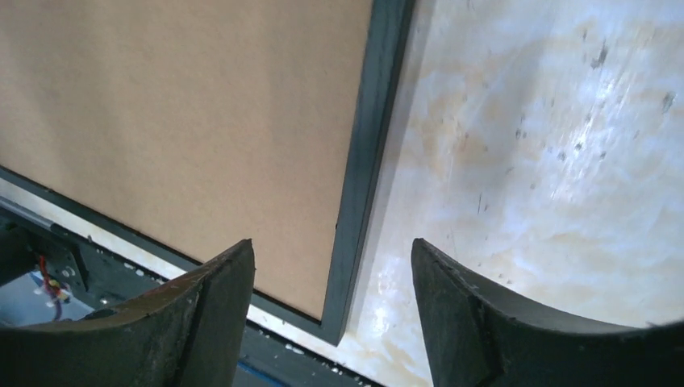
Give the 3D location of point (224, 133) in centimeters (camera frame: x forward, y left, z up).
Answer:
(22.9, 7.7, 4.1)

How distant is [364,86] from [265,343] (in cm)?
25.8

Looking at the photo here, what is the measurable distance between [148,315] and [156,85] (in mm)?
211

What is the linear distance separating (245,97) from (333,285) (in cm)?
13.4

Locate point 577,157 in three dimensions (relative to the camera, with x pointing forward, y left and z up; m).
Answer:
(0.153, -0.105, 0.017)

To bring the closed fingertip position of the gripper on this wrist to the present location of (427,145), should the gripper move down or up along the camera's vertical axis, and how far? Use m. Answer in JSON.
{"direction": "up", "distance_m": 0.046}

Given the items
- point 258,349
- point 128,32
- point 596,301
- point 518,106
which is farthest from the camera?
point 258,349

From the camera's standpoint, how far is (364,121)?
0.581 ft

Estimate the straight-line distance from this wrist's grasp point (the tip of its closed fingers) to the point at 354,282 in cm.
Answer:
10.0

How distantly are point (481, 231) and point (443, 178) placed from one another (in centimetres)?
3.6

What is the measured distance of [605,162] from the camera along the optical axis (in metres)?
0.150

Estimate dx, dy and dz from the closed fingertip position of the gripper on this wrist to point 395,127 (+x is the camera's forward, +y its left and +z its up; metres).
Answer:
(0.034, -0.032, 0.056)

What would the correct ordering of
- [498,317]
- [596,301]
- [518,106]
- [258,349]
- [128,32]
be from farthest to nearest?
[258,349], [128,32], [596,301], [518,106], [498,317]

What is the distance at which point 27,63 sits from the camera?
288mm

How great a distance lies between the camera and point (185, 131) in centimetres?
24.2

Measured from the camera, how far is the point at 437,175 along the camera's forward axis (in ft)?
0.605

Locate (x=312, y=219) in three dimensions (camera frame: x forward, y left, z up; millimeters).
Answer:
(229, 19, -16)

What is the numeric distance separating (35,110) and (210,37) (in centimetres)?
23.3

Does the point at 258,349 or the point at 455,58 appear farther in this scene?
the point at 258,349

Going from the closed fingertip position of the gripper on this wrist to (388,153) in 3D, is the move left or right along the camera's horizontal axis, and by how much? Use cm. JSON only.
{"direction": "right", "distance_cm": 2.9}

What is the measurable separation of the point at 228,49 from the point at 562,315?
0.664 ft

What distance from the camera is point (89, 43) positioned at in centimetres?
24.5

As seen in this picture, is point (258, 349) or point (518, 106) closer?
point (518, 106)

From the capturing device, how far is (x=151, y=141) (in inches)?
10.36

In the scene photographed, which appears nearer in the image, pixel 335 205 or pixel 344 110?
pixel 344 110

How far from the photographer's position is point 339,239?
0.712 feet

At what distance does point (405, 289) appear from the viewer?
227 mm
